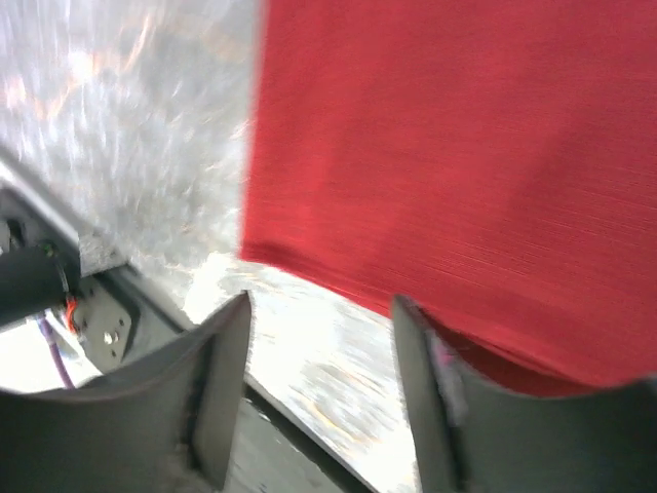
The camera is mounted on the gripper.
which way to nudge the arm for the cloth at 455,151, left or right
right
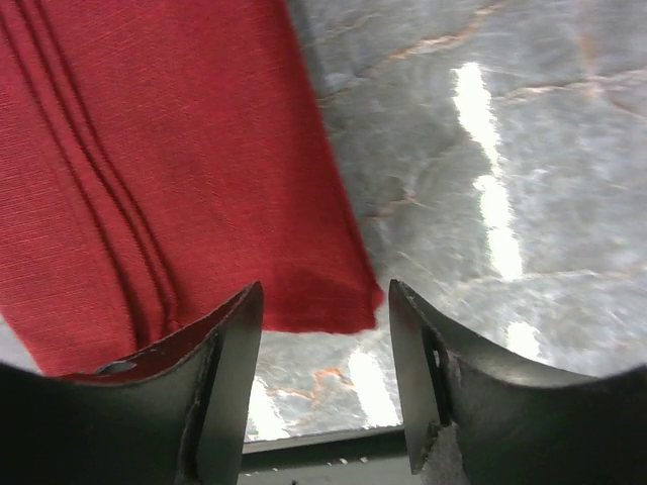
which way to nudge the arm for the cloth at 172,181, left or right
left
